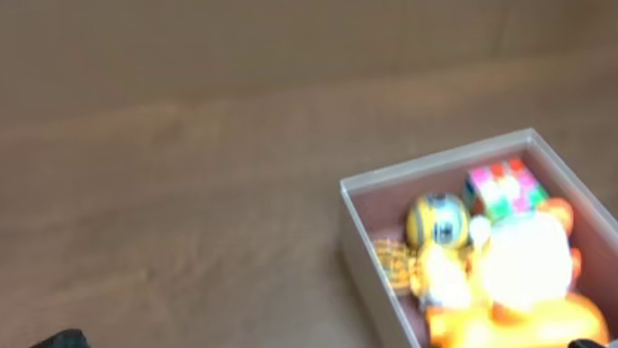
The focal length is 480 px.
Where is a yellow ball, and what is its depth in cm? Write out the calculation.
Location: (437, 219)
Edge pixels: (407, 220), (468, 220)
Apparent span = 468 - 407 = 61 px
Real span ~ 5.4 cm
Depth = focal length * real span / apparent span = 480 * 5.4 / 61 = 42.5 cm
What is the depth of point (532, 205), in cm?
43.0
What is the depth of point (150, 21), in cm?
54.0
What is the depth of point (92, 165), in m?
0.546
